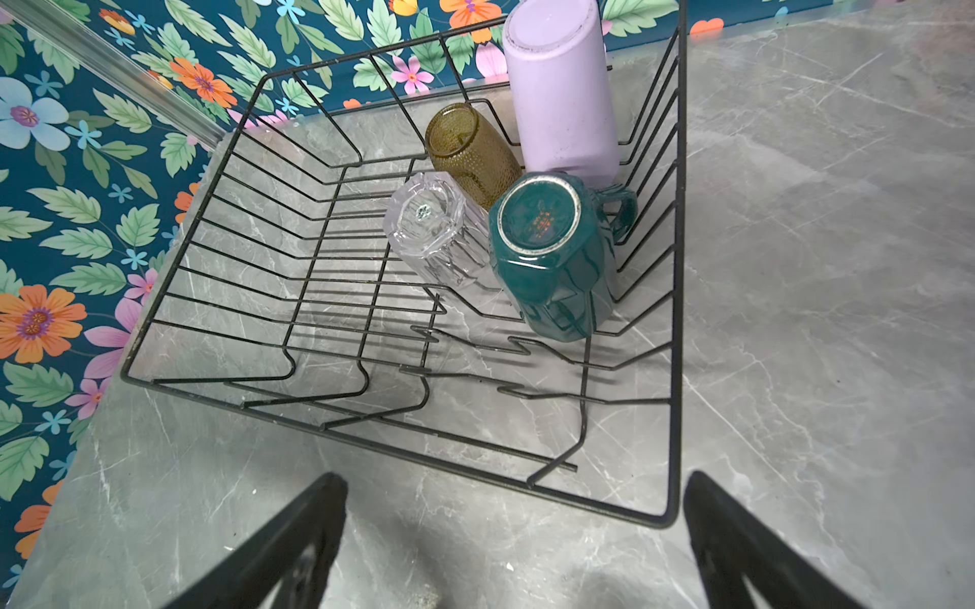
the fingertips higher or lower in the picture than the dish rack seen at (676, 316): lower
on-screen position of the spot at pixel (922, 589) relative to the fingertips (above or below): below
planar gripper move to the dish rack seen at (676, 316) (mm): 85 to the right, then 1 up
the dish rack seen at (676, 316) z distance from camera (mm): 171
